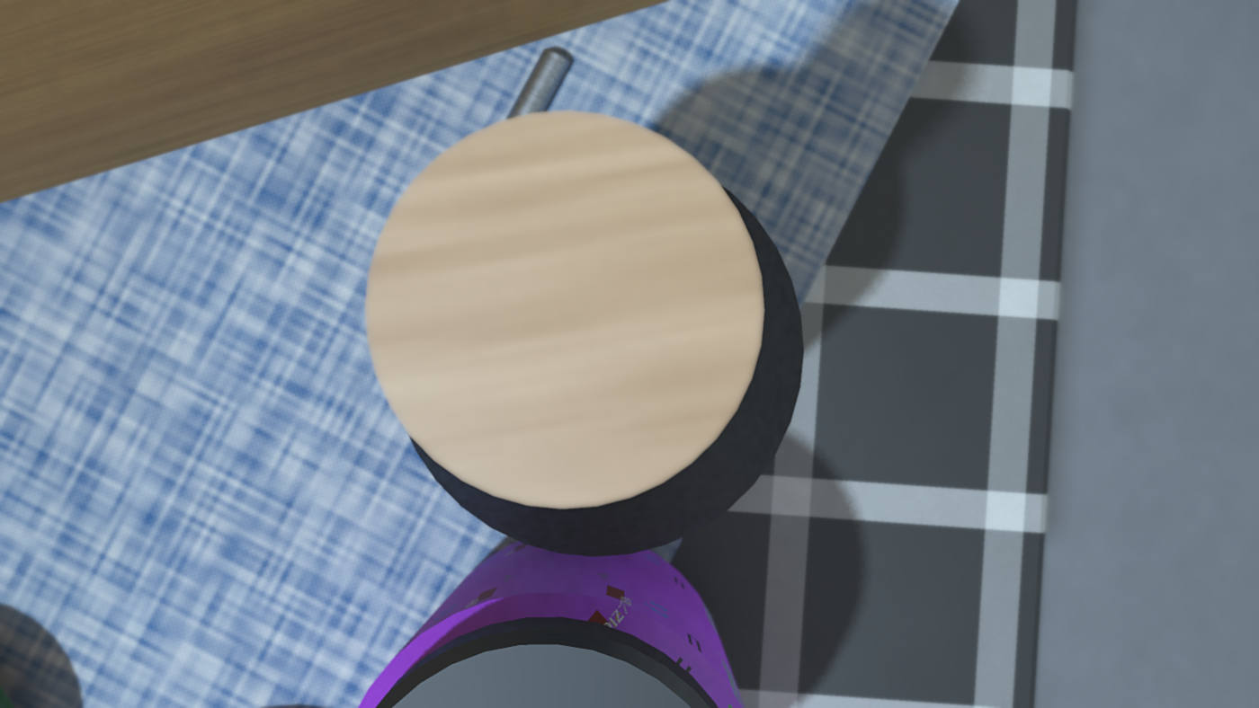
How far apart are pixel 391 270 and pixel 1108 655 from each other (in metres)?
1.283

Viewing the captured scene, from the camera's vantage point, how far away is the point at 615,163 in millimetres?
101

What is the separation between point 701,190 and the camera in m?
0.101

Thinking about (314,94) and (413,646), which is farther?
(314,94)

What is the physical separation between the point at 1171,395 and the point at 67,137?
45.81 inches

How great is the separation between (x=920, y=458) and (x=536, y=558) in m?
0.110

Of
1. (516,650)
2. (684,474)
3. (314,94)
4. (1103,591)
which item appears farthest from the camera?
(1103,591)

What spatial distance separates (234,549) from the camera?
1.084 feet

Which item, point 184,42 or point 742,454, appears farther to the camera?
point 184,42

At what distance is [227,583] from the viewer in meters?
0.330

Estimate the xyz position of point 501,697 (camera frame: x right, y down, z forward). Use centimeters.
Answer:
(-1.9, 5.2, 20.4)

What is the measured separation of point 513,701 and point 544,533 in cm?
3.5

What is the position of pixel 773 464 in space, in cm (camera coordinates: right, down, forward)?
(3.6, 2.7, 33.3)

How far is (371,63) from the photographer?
311 millimetres

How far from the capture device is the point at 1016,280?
33.4 cm

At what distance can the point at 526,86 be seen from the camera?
32.7 centimetres

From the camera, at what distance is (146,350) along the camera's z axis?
33.2 cm
